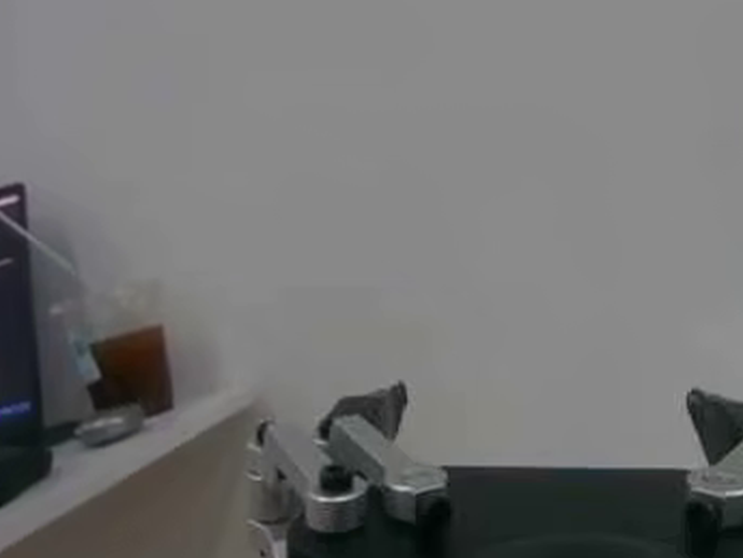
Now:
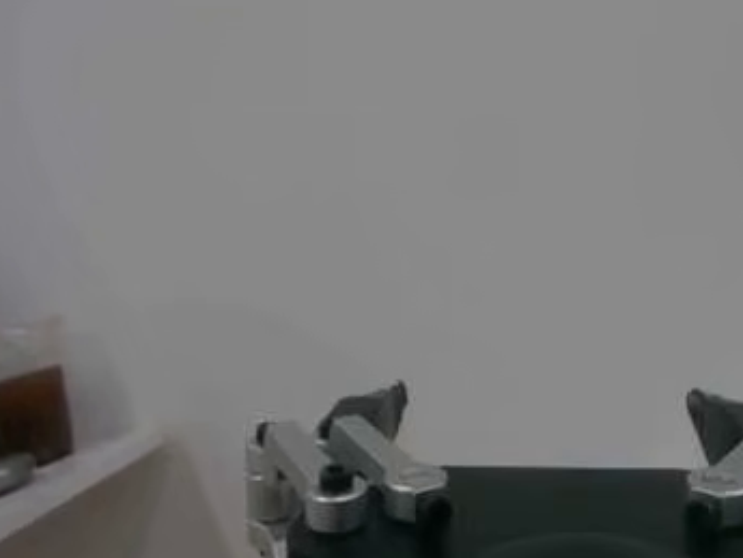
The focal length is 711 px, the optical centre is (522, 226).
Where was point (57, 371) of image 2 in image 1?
[159, 331]
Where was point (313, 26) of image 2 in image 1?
[398, 6]
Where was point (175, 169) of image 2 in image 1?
[267, 143]
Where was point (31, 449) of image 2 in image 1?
[139, 401]
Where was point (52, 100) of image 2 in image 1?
[155, 77]
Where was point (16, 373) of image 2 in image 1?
[123, 331]
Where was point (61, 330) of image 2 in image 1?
[162, 293]
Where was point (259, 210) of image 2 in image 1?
[345, 183]
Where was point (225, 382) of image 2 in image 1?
[311, 346]
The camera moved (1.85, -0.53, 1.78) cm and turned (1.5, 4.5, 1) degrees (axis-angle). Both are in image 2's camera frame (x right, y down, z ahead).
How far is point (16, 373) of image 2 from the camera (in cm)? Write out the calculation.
In image 1: (123, 331)
Lens distortion: too large to triangulate
Depth by eye ≈ 60.4 cm
